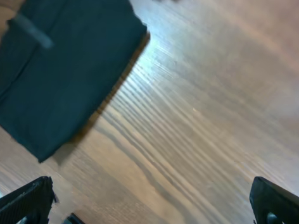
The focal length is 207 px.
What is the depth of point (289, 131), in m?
0.27
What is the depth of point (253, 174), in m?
0.28
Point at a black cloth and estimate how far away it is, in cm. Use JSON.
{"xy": [57, 73], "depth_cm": 26.6}
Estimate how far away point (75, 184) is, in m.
0.31
